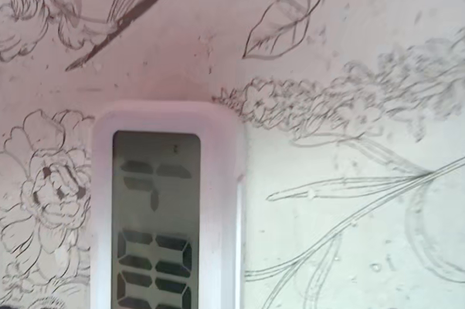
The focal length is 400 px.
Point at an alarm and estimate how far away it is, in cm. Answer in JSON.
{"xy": [168, 148], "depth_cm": 19.1}
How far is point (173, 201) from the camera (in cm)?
19.1
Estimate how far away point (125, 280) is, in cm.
19.9
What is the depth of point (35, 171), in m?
0.270
